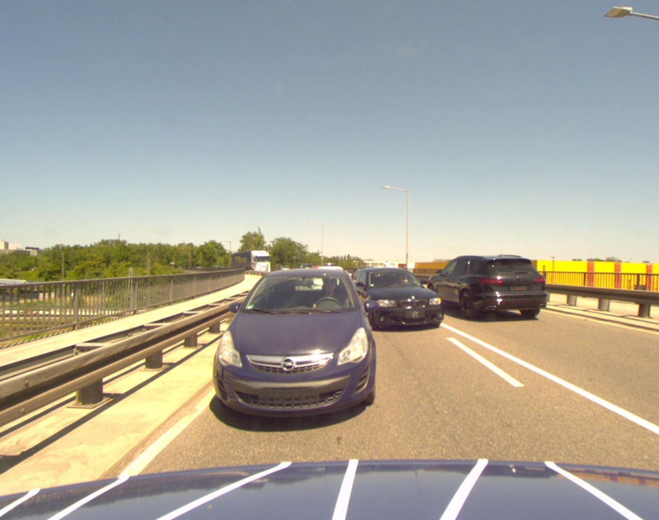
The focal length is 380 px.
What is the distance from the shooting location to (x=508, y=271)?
871cm

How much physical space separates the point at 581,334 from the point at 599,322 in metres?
1.57

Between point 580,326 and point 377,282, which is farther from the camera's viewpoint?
point 377,282

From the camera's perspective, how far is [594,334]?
8.03m

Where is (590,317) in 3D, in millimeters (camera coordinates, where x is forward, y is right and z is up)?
(9765, 7048, -1546)

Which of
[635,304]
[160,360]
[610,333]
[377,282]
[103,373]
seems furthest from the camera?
[377,282]

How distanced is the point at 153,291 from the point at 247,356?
8.71 metres

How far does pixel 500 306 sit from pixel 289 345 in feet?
20.9

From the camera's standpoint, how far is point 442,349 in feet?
23.1

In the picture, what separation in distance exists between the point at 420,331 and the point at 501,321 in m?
2.68

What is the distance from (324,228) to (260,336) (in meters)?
61.7

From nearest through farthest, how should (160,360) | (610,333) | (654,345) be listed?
(160,360) → (654,345) → (610,333)

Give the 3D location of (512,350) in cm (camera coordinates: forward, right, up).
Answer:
(675, 339, -167)

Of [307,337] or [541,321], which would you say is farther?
[541,321]

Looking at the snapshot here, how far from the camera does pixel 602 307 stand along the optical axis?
32.3 ft

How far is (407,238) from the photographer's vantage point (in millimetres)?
36263

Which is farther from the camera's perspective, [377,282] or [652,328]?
[377,282]

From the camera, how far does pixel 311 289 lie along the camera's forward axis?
5.03 m

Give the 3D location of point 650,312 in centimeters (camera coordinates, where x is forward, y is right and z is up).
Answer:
(852, 763, -125)

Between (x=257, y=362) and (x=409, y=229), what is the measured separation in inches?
1346

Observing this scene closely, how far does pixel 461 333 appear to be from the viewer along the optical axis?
8.47m

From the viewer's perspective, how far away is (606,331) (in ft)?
26.7

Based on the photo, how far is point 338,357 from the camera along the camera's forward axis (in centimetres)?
360
